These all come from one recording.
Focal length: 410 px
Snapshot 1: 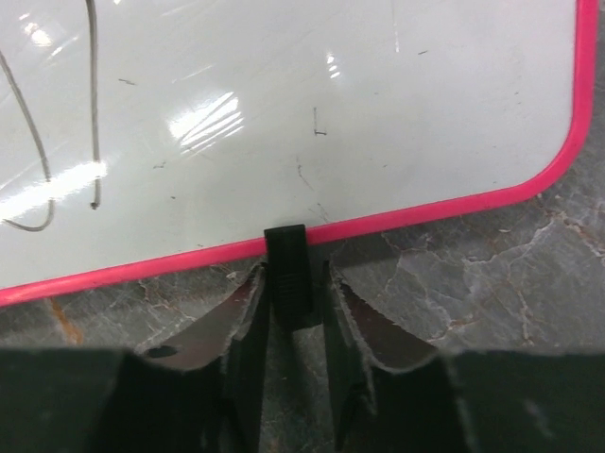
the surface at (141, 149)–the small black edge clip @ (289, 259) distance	2.2 inches.
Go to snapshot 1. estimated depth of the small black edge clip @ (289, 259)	5.2 inches.
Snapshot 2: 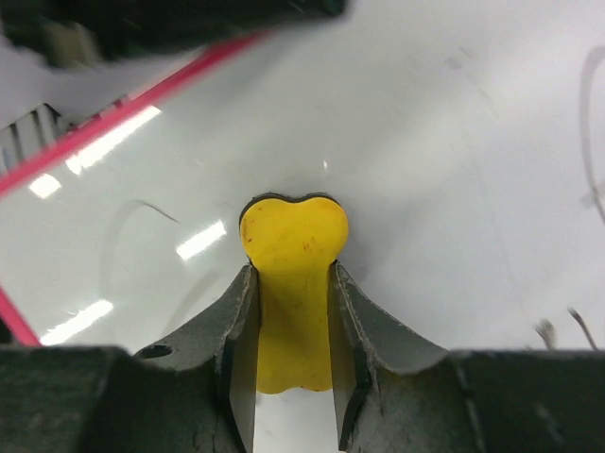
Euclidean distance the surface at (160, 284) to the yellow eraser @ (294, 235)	2.7 inches.
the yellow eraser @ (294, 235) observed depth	5.4 inches.
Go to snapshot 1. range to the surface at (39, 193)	4.8 inches.
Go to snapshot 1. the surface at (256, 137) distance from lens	4.7 inches.
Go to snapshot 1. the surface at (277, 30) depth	4.4 inches.
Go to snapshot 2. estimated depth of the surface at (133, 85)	19.8 inches.
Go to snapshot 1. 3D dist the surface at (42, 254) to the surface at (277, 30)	3.9 inches.
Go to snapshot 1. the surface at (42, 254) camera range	5.0 inches.
